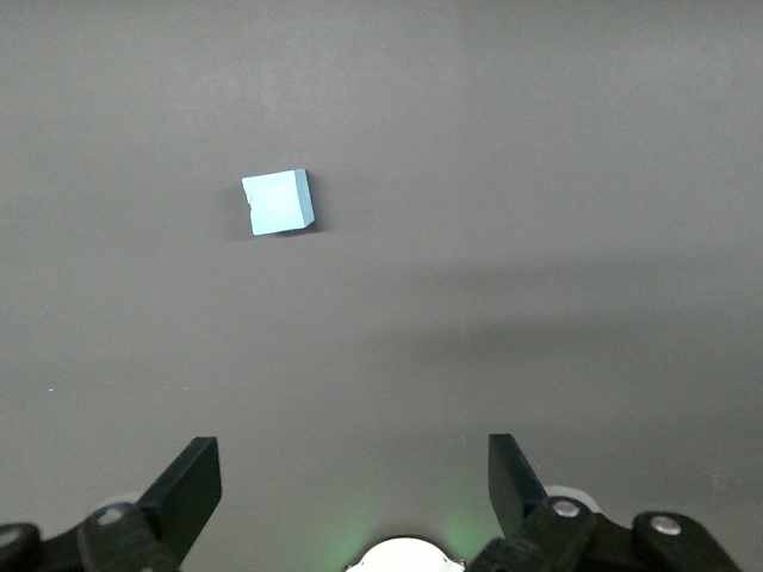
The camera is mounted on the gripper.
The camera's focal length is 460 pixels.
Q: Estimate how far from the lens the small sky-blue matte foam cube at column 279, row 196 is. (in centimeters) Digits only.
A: 49.4
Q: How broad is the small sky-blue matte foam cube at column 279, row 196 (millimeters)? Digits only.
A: 64
